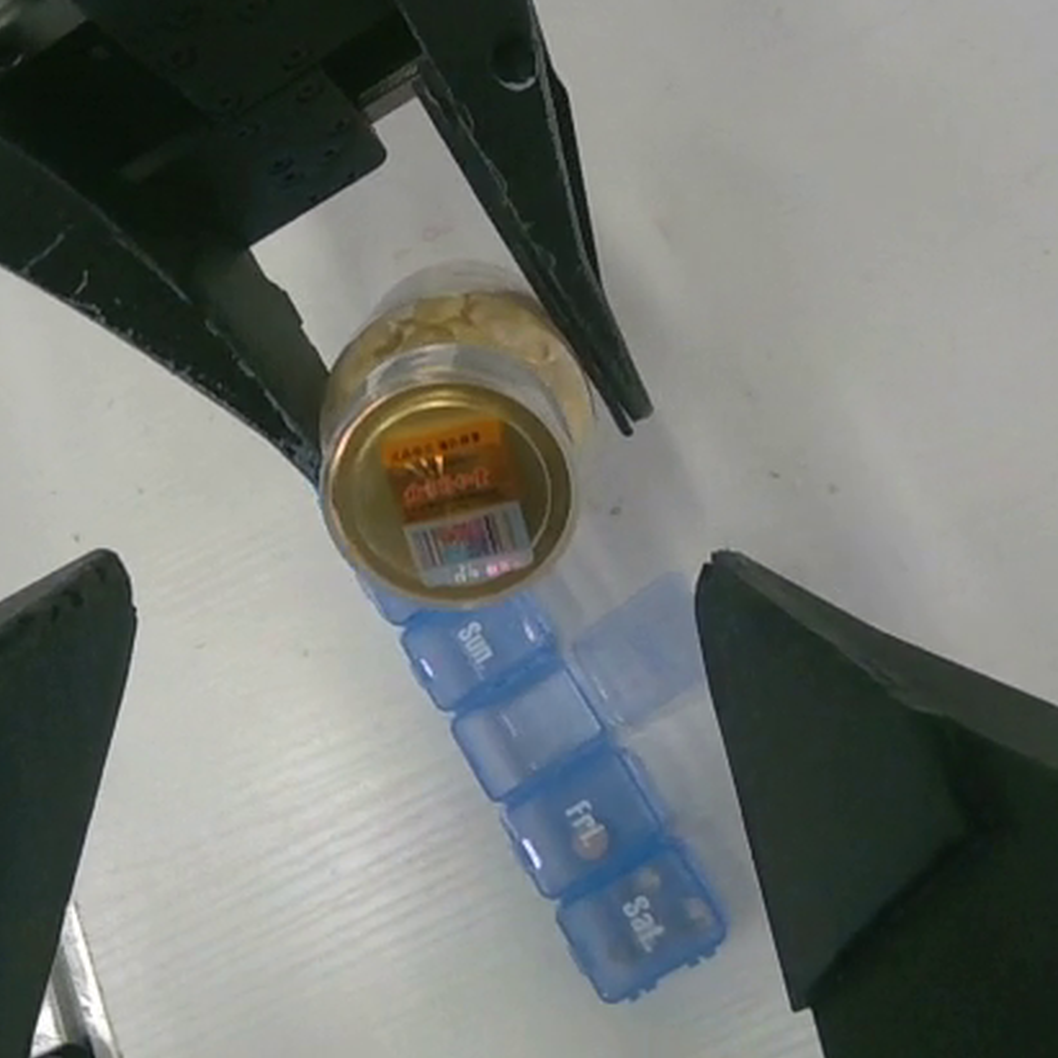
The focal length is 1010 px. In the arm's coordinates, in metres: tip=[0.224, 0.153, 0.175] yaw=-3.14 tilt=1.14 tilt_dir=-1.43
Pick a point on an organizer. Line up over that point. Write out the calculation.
Organizer: at (565, 796)
Going straight down, the gripper lands at: (439, 583)
Gap right in the picture ≈ 0.000 m
Gap up in the picture ≈ -0.044 m
Picture right, in the arm's axes = (cos(yaw), sin(yaw)) = (cos(-3.14), sin(-3.14)) = (-1.000, -0.002)
Picture up, in the arm's axes = (-sin(yaw), cos(yaw)) = (0.002, -1.000)
Move = gap right × picture right + gap up × picture up = 0.000 × (-1.000, -0.002) + (-0.044) × (0.002, -1.000) = (0.000, 0.044) m
New position = tip + move = (0.224, 0.153) + (0.000, 0.044) = (0.224, 0.197) m
Length of the move = √(0.000² + 0.044²) = 0.044 m
Lined up to begin with (within 0.02 m)? 0.044 ≥ 0.02, so no
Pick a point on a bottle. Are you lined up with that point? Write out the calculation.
Bottle: at (449, 436)
Going straight down, the gripper lands at: (439, 583)
Gap right in the picture ≈ 0.006 m
Gap up in the picture ≈ 0.021 m
Picture right, in the arm's axes = (cos(yaw), sin(yaw)) = (cos(-3.14), sin(-3.14)) = (-1.000, -0.002)
Picture up, in the arm's axes = (-sin(yaw), cos(yaw)) = (0.002, -1.000)
Move = gap right × picture right + gap up × picture up = 0.006 × (-1.000, -0.002) + 0.021 × (0.002, -1.000) = (-0.006, -0.021) m
New position = tip + move = (0.224, 0.153) + (-0.006, -0.021) = (0.218, 0.132) m
Length of the move = √((-0.006)² + (-0.021)²) = 0.022 m
Lined up (within 0.02 m)? 0.022 ≥ 0.02, so no
